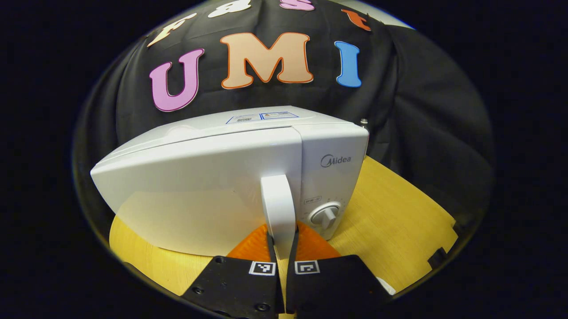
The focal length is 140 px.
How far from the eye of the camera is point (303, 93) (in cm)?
48.1

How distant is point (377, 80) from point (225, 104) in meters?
0.708

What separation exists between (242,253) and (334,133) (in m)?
0.125

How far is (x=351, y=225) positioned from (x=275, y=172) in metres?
0.266

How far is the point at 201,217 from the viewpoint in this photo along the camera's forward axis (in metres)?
0.117

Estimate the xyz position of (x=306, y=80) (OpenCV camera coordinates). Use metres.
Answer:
(0.088, -0.352, 0.455)

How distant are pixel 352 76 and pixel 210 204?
2.282 feet

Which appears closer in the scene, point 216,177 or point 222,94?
point 216,177

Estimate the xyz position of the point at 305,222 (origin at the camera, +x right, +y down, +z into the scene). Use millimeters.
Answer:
(26, 82, 152)

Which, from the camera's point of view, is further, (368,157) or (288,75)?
(368,157)

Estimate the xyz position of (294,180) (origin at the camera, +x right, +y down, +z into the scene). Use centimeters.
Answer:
(0.9, 1.8, 11.5)

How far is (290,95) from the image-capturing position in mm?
476

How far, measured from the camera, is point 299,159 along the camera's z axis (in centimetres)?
10.6

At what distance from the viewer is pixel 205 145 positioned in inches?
3.51

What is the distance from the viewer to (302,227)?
118 millimetres

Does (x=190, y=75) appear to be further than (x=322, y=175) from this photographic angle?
Yes

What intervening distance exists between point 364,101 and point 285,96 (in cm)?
37.8

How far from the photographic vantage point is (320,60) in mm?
412

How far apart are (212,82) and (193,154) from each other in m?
0.482

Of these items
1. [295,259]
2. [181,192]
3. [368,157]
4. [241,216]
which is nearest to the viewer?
[295,259]

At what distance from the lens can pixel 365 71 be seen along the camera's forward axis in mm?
452

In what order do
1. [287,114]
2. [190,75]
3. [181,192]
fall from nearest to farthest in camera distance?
[181,192] → [287,114] → [190,75]

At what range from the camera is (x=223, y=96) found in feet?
1.400
